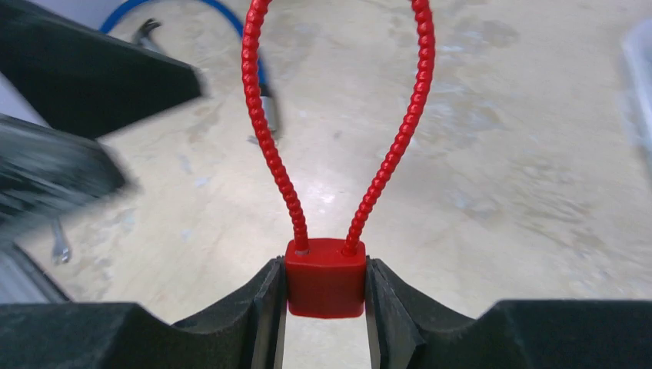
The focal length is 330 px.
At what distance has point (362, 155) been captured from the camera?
350 millimetres

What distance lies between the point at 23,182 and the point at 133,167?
1.544 feet

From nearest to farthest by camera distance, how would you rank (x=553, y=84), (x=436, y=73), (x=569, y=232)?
1. (x=569, y=232)
2. (x=553, y=84)
3. (x=436, y=73)

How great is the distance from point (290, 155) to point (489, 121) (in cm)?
20.9

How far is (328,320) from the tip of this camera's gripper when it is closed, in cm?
21.3

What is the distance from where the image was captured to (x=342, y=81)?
0.373 m

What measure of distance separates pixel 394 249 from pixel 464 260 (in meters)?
0.064

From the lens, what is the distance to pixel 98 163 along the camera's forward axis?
2.81 inches

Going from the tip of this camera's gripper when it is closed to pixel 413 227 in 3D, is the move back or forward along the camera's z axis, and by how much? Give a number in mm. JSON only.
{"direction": "forward", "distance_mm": 173}

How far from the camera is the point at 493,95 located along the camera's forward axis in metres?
0.310

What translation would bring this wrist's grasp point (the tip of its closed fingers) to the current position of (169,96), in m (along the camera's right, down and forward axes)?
(-0.071, -0.077, 0.003)

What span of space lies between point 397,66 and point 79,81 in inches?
11.29

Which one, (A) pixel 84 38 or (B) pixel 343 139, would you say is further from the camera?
(B) pixel 343 139

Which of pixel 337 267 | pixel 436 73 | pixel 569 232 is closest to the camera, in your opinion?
pixel 337 267

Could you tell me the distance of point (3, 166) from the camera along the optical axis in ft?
0.219

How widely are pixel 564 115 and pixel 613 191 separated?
0.073 meters

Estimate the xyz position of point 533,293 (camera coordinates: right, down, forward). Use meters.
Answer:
(0.167, 0.087, 0.274)

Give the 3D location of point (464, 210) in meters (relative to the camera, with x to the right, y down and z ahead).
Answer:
(0.121, 0.020, 0.304)

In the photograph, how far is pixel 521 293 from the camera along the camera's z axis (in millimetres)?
277

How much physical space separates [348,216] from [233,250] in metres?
0.148

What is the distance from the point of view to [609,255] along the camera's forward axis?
10.19 inches

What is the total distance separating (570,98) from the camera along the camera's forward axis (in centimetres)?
28.5

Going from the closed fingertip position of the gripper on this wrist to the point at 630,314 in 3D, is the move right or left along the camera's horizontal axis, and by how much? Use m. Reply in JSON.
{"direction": "right", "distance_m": 0.032}

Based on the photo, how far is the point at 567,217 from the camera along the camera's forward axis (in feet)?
0.896

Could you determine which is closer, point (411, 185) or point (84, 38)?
point (84, 38)

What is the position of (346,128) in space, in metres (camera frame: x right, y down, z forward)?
(0.016, -0.065, 0.362)

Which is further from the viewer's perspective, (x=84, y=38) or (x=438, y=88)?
(x=438, y=88)
